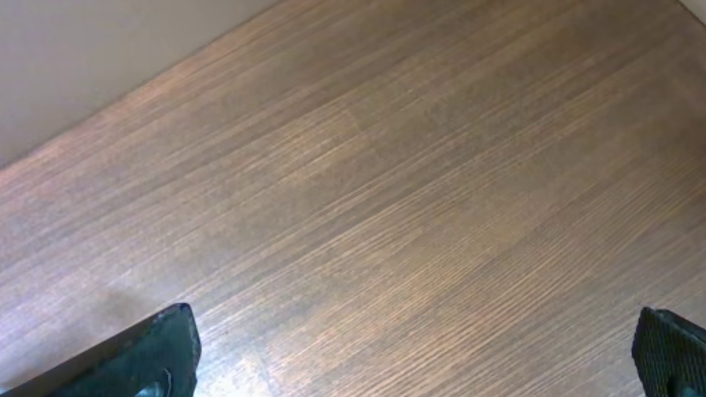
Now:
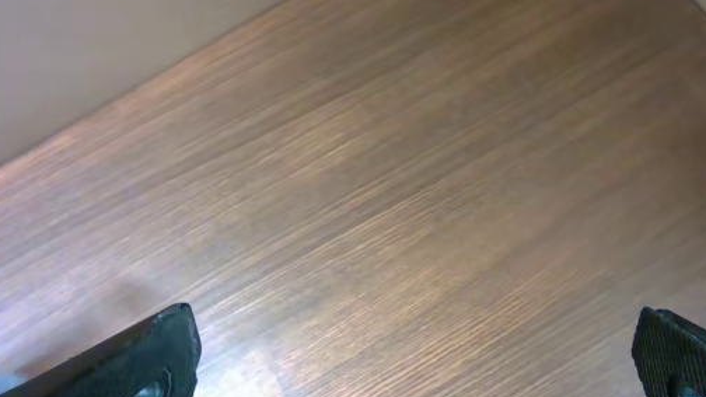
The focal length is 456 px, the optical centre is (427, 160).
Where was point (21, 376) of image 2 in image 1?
[8, 387]
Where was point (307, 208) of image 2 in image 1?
[295, 214]
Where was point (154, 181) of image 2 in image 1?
[143, 190]
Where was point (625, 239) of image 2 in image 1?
[613, 239]
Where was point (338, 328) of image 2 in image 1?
[327, 335]
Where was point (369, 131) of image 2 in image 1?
[356, 136]
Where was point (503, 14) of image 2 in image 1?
[489, 17]
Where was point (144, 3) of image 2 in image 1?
[129, 12]
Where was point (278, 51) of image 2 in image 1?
[265, 57]
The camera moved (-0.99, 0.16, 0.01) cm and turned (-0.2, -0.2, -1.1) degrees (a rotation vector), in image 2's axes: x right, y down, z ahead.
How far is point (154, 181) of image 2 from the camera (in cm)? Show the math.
In image 1: (143, 190)
Lens distortion: small
With the camera's turn undone = (143, 190) rotated by (0.2, 0.2, 1.1) degrees = (145, 183)
Disparity in x = 145 - 154 = -9 px, too small to triangulate
Depth by eye ~ 41.8 cm
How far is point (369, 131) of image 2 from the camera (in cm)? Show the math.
In image 1: (356, 136)
Lens distortion: small
With the camera's turn undone = (356, 136) rotated by (0.2, 0.2, 1.1) degrees = (358, 133)
Disparity in x = 358 - 369 = -11 px
Pixels from centre = 358 - 427 = -69 px
Depth = (focal length * move right - pixels from centre * move ahead) / disparity = (456 * (-0.99) - (-69) * 0.01) / (-11) = (-451.44 - (-0.69)) / (-11) = -450.75 / (-11) = 41.0 cm
